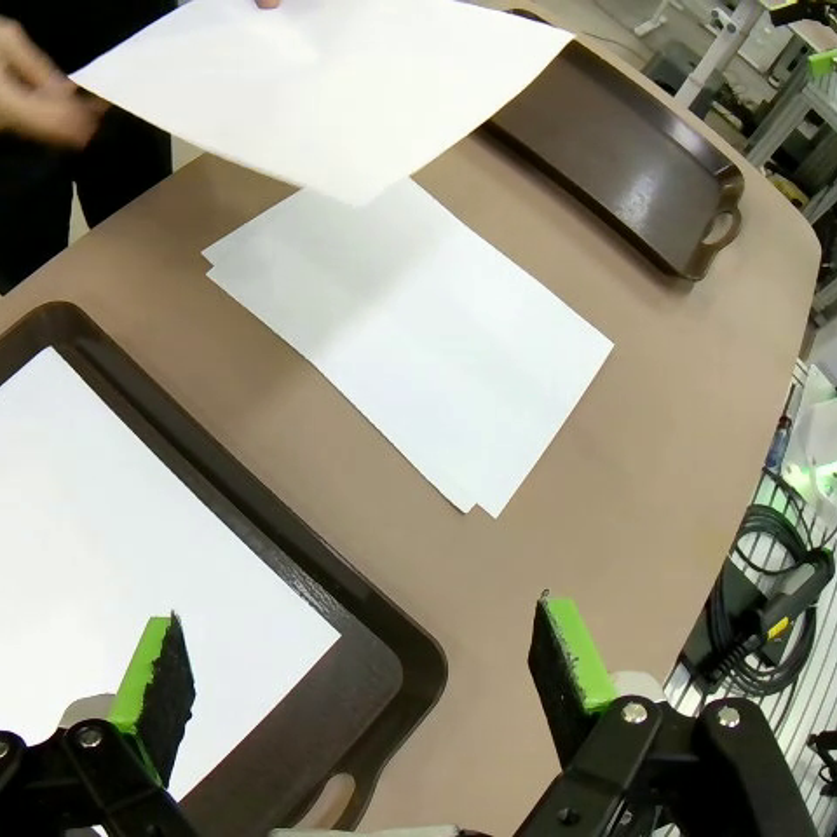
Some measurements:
Length of the white sheet near (450,347) (longest side)? -> About 30.6cm
Need the farther of the paper near (32,544) and the white sheet near (450,347) from the camera. -> The white sheet
